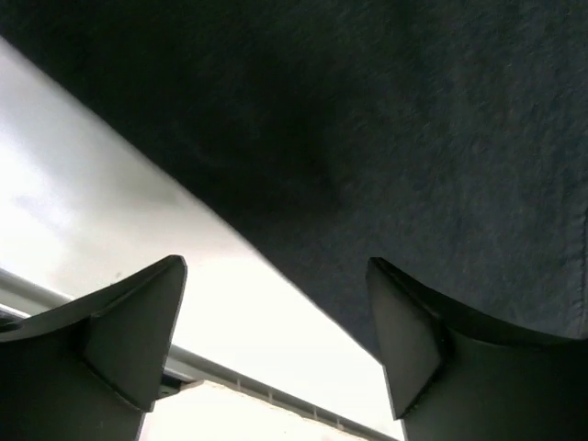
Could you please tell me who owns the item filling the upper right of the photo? Sorry, the photo can't tell me that.
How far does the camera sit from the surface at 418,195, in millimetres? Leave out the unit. 168
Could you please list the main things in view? Dark fabric, a pale surface, a grey rail-like edge, two gripper fingers
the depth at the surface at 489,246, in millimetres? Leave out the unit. 198
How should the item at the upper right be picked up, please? Pinch a fold gently and lift slowly.
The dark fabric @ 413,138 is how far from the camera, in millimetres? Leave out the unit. 145
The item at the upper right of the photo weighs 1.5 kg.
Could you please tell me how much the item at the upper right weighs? 1.5 kg
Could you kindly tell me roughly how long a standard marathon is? About 42.2 kilometres
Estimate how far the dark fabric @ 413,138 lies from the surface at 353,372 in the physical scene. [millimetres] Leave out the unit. 253
